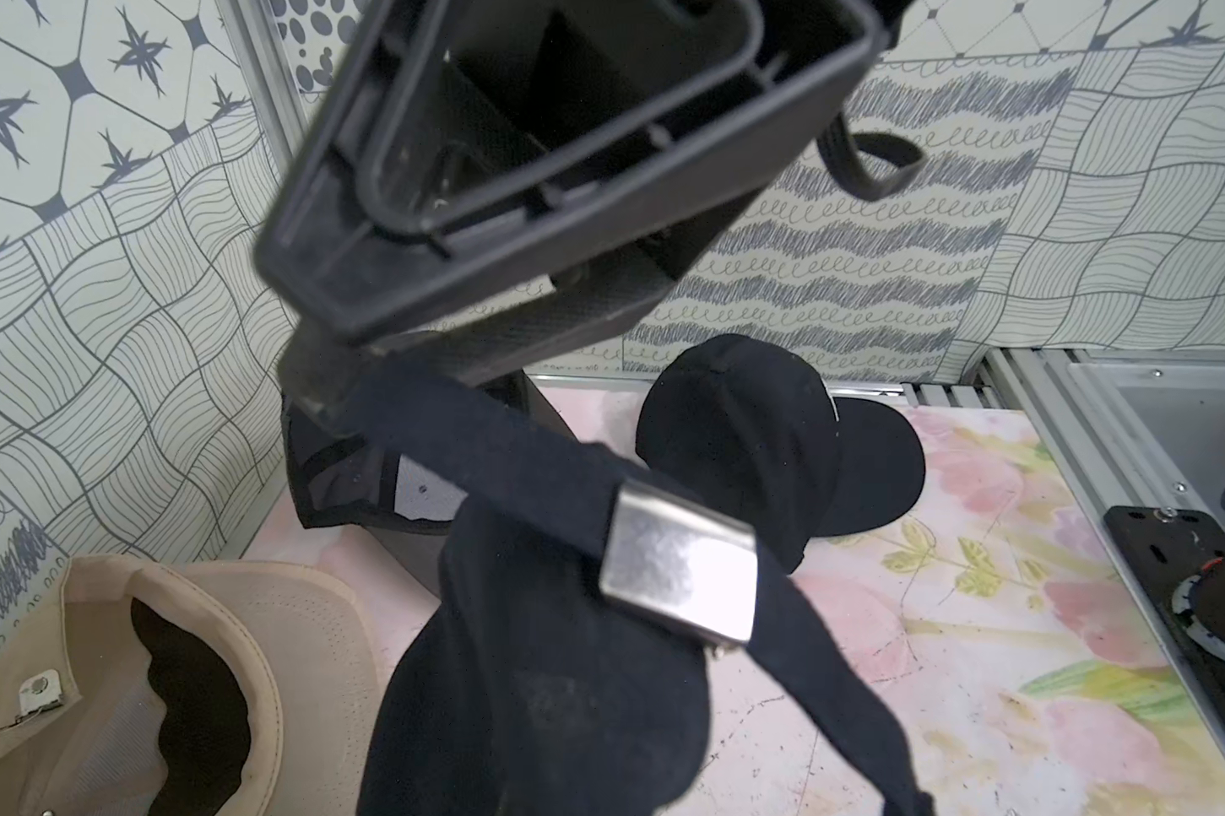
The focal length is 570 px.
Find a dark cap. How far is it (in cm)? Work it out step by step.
Pixel: (808, 463)
Edges: (672, 361), (886, 524)
Size in pixels = sqrt((886 - 672)^2 + (524 - 361)^2) = 269 px
Actual size ≈ 21.7 cm
Depth = focal length * actual size / size in pixels = 570 * 21.7 / 269 = 46.0 cm
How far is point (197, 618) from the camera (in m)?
0.361
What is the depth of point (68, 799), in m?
0.359
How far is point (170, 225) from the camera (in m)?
0.462
